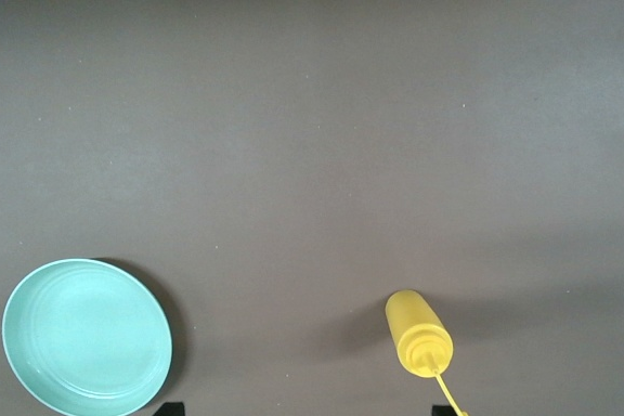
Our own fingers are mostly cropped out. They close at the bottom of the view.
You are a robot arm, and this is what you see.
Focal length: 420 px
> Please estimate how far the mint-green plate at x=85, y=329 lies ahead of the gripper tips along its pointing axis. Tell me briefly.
The mint-green plate is 0.336 metres ahead.
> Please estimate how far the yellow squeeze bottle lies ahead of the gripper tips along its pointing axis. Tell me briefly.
The yellow squeeze bottle is 0.183 metres ahead.
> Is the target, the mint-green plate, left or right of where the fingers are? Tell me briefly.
Left!
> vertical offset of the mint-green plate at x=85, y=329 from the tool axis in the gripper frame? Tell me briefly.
It's 0.061 metres down.
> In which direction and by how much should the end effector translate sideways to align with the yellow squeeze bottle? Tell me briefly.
I'd say 0.081 metres to the right.
